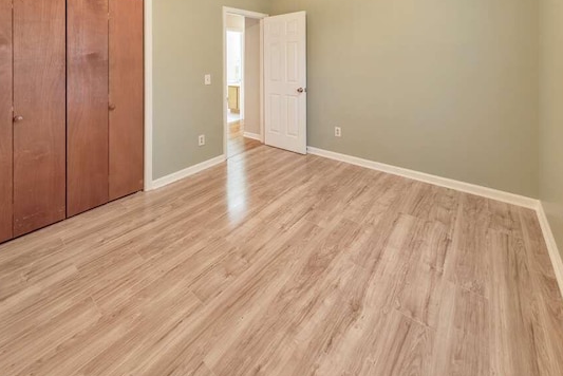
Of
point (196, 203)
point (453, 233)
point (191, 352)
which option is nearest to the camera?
point (191, 352)

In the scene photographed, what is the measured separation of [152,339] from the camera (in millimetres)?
1561

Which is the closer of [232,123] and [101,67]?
[101,67]

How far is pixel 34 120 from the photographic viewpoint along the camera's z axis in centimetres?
250

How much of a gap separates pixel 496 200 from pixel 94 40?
13.3ft

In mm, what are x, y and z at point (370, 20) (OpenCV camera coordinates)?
(1071, -2028, 3881)

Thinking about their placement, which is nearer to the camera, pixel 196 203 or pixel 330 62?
pixel 196 203

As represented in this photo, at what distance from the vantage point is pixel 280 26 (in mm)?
4710

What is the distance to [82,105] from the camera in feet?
9.24

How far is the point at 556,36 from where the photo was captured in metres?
2.16

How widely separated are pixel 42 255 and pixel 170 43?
242 centimetres

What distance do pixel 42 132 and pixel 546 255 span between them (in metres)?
3.84

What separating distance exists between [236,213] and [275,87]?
108 inches

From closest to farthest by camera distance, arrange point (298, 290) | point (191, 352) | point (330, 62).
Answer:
1. point (191, 352)
2. point (298, 290)
3. point (330, 62)

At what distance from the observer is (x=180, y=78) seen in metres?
3.68

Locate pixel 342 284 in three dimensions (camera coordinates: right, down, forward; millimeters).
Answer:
(364, 574, 1974)

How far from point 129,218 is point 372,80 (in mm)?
3166

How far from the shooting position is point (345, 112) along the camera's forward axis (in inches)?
173

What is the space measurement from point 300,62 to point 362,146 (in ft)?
4.90

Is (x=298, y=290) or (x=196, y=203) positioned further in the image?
(x=196, y=203)

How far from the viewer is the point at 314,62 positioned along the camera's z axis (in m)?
4.60

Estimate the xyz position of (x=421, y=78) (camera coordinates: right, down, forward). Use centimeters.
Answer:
(155, -121, 358)

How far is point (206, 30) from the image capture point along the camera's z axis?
3.90m
